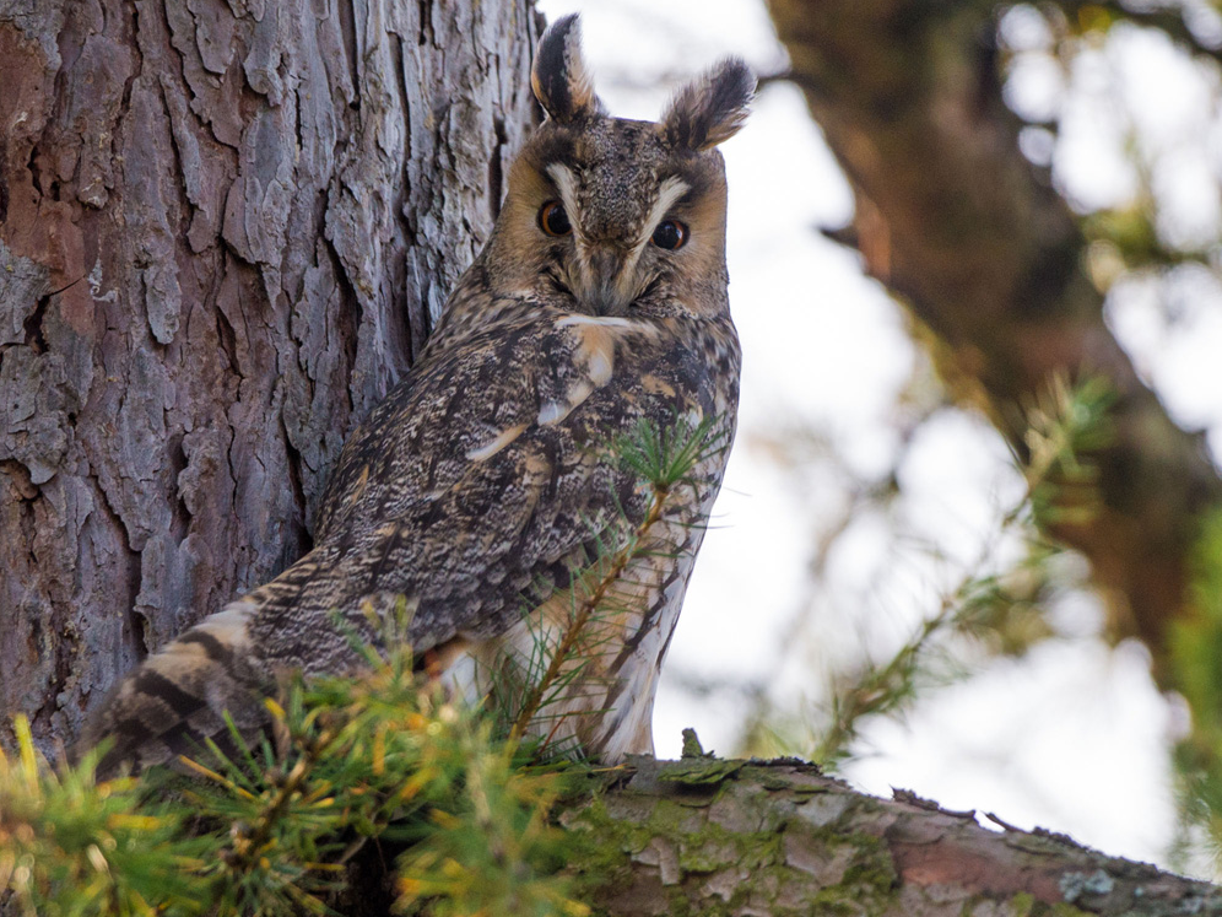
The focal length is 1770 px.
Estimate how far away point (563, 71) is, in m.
0.761
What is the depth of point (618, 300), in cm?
74.0
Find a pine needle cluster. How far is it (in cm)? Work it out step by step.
Pixel: (985, 586)
Endpoints: (831, 762), (1113, 392)
Apparent size = √((1113 - 831)² + (762 - 392)²) = 465 px
Actual size ≈ 18.8 cm
Distance from the camera = focal length · actual size / apparent size = 1770 · 18.8 / 465 = 71.6 cm
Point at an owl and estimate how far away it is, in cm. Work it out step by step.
Pixel: (514, 446)
Endpoints: (142, 764), (750, 75)
Apparent size = √((750 - 142)² + (764 - 75)²) = 919 px
Actual size ≈ 34.1 cm
Distance from the camera = focal length · actual size / apparent size = 1770 · 34.1 / 919 = 65.7 cm
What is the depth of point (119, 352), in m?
0.628
